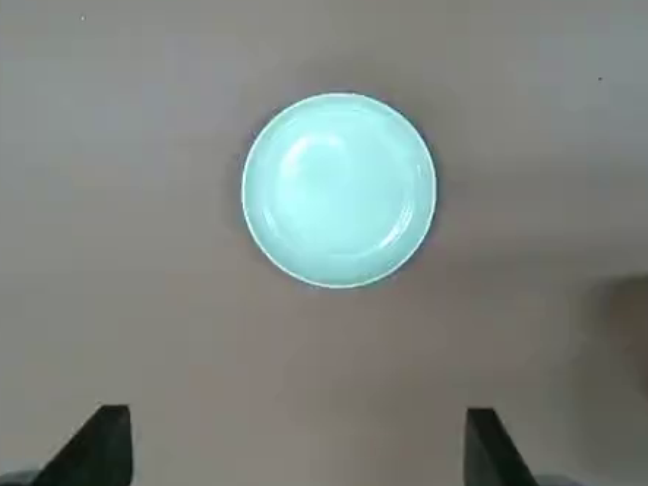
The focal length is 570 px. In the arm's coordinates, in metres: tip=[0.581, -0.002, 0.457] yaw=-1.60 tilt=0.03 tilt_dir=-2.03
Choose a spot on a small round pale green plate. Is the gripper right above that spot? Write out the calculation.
Small round pale green plate: pixel (340, 173)
Going straight down, the gripper lands at: (320, 222)
Offset right in the image: about 0.021 m
Offset up in the image: about 0.051 m
Image right, in the arm's axes = (cos(yaw), sin(yaw)) = (cos(-1.60), sin(-1.60)) = (-0.029, -1.000)
Image up, in the arm's axes = (-sin(yaw), cos(yaw)) = (1.000, -0.029)
Move = offset right * image right + offset up * image up = 0.021 * (-0.029, -1.000) + 0.051 * (1.000, -0.029) = (0.050, -0.022) m
Goal = tip + move = (0.581, -0.002) + (0.050, -0.022) = (0.631, -0.024) m
Distance to move = sqrt(0.050^2 + (-0.022)^2) = 0.055 m
Lined up (within 0.02 m)? 0.055 >= 0.02, so no
